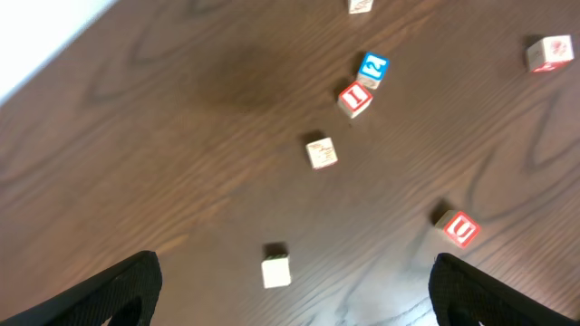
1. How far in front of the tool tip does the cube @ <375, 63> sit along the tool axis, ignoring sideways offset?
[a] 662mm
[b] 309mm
[b]
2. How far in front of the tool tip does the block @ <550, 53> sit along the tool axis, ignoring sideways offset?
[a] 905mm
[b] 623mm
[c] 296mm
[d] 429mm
[c]
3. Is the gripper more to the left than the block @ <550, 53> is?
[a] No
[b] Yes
[b]
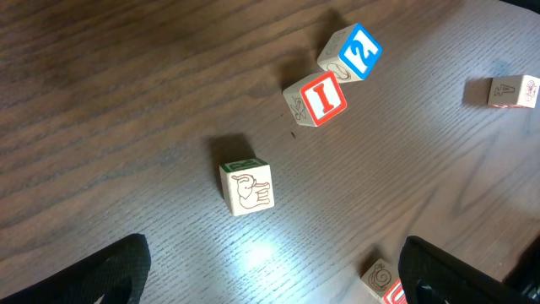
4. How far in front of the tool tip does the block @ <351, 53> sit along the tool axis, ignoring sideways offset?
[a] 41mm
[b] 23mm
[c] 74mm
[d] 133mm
[d]
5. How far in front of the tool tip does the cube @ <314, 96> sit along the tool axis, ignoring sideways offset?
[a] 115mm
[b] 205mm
[a]
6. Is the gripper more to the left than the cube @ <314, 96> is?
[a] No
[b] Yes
[b]
